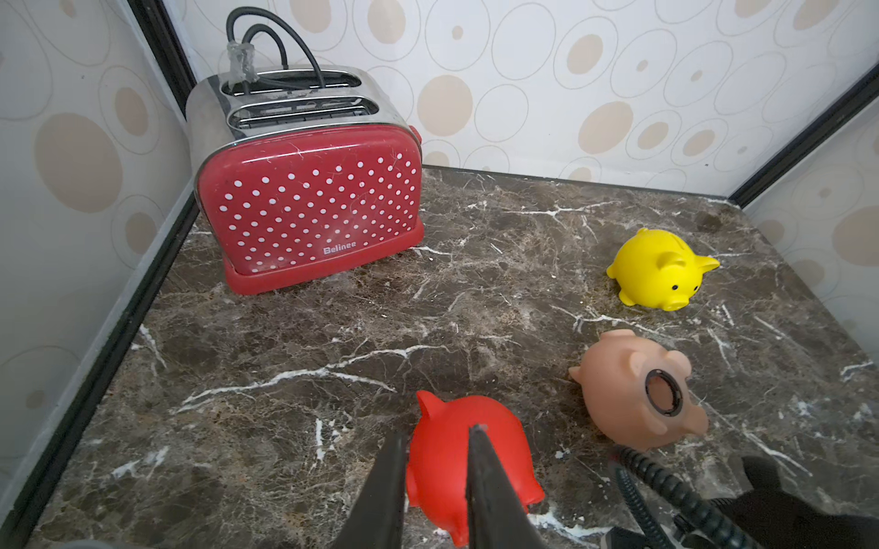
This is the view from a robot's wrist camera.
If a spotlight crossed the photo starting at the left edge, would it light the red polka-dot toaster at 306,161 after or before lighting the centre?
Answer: before
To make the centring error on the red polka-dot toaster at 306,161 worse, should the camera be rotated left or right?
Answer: right
